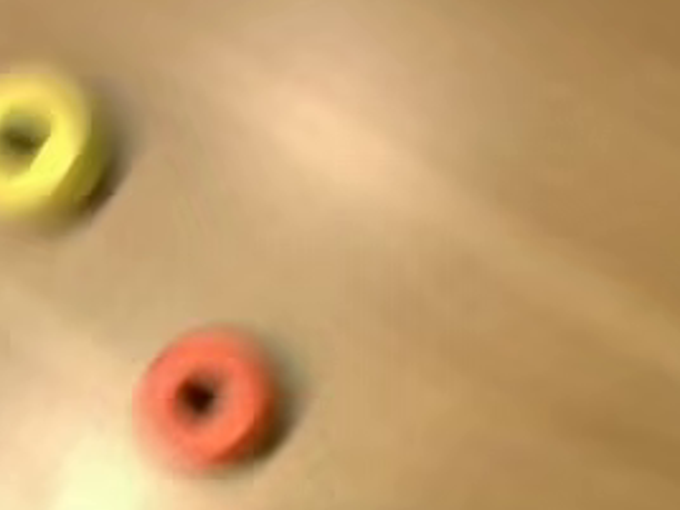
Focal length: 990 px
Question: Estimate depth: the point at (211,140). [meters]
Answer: around 0.360 m

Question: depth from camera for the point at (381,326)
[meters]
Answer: around 0.334 m

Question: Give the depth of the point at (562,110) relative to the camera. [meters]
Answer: around 0.347 m

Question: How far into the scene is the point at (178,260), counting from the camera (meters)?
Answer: around 0.349 m

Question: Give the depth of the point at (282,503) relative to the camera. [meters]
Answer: around 0.323 m

